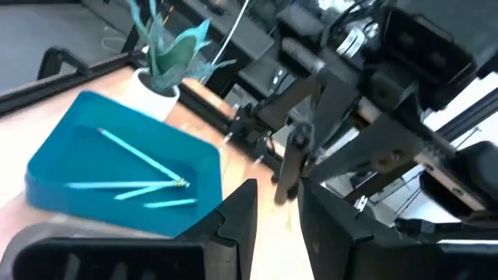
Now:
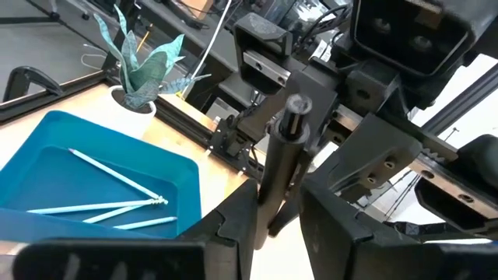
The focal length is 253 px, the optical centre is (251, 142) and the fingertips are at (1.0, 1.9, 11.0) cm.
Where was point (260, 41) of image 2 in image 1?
[297, 32]
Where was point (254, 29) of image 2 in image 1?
[294, 21]
